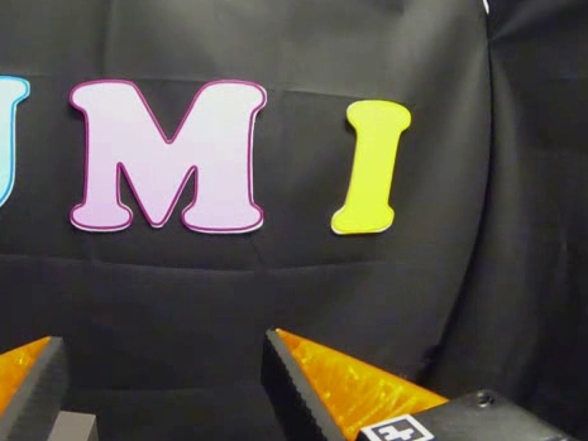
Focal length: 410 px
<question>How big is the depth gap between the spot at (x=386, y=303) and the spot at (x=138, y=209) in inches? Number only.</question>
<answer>7.7</answer>
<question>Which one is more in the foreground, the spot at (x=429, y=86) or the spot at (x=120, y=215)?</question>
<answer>spot at (x=120, y=215)</answer>
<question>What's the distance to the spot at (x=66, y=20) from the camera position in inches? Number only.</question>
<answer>23.9</answer>
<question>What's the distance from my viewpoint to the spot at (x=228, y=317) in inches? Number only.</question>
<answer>31.6</answer>
